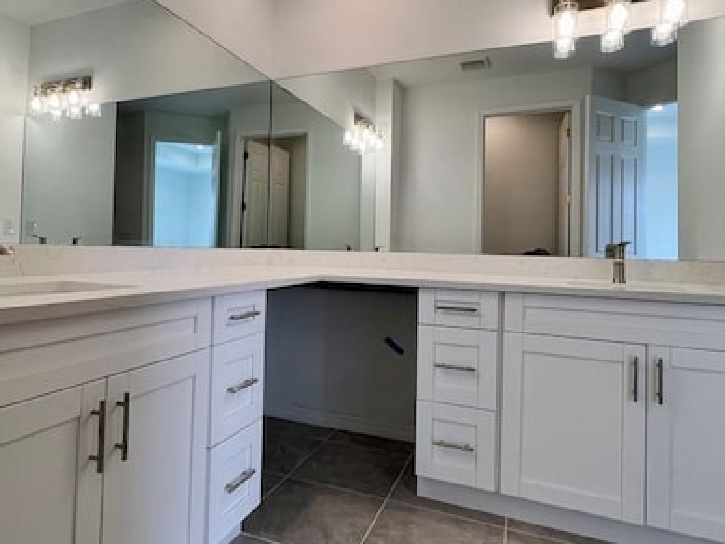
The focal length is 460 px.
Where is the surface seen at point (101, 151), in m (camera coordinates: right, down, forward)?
(-0.96, -0.44, 1.57)

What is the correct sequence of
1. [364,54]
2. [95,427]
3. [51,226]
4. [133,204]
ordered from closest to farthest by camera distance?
[95,427], [51,226], [133,204], [364,54]

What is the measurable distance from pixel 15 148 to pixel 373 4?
6.34ft

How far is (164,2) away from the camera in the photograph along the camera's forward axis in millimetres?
1779

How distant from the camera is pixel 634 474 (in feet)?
5.39

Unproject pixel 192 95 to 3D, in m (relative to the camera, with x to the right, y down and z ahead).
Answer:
(-0.80, -0.82, 2.00)

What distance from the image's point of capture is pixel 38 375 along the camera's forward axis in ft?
2.69

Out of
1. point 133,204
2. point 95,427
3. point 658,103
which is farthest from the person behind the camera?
point 658,103

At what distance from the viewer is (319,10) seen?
2.51 metres

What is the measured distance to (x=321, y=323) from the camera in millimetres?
2639

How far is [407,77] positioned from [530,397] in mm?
1631

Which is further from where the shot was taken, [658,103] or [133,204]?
[658,103]

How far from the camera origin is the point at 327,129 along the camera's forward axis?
2.57 m

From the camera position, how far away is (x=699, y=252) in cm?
202

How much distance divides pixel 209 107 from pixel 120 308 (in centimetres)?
148

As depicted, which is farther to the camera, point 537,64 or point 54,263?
point 537,64

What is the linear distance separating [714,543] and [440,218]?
59.0 inches

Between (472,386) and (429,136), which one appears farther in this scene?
(429,136)

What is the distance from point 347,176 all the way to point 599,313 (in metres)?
1.44

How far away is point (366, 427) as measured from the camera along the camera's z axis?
2.57 m

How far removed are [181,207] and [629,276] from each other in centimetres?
197

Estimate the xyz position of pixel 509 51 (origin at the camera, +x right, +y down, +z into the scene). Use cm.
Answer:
(69, -107, 221)

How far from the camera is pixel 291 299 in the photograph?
2.67 meters
